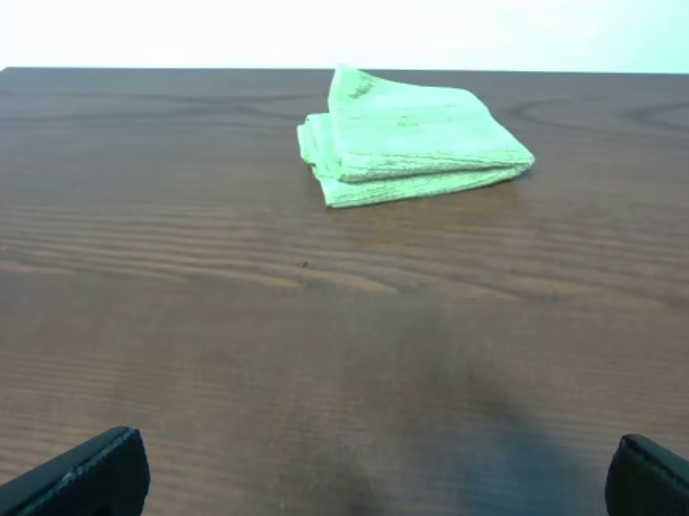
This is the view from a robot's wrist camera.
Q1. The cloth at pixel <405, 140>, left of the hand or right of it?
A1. right

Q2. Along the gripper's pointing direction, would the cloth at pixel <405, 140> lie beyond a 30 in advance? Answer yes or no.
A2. no

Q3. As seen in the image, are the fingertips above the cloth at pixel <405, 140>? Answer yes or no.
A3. no

